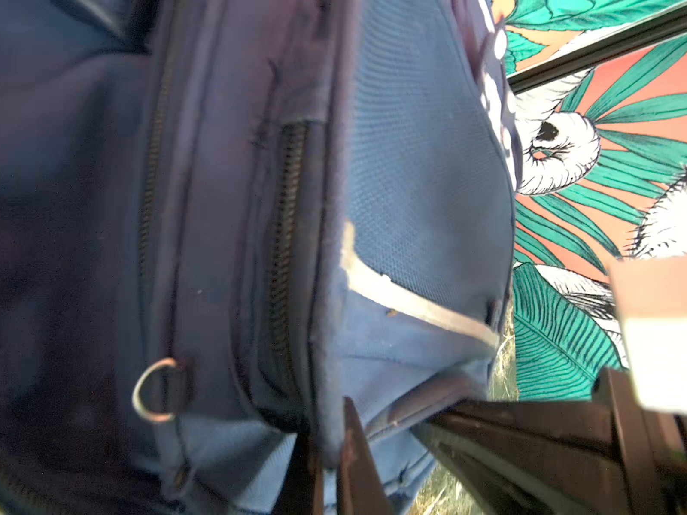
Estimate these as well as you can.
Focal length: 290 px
**Question:** Please report the distance between the lens and the zip near (x=282, y=249).
**Answer:** 6.5 cm

**Question:** Please report the distance between the lens and pixel (x=512, y=318).
**Answer:** 57.8 cm

**Question:** Please report the distance between the lens and pixel (x=401, y=203).
**Answer:** 9.3 cm

**Question:** Please report the distance between the lens and pixel (x=288, y=254).
**Answer:** 6.5 cm

**Question:** Please report the distance between the lens and pixel (x=32, y=186).
**Answer:** 6.7 cm

**Question:** Please report the distance between the lens and pixel (x=398, y=304).
**Answer:** 10.3 cm

**Question:** How far into the scene is pixel (x=409, y=170), counting from the camera?
**Answer:** 9.3 cm

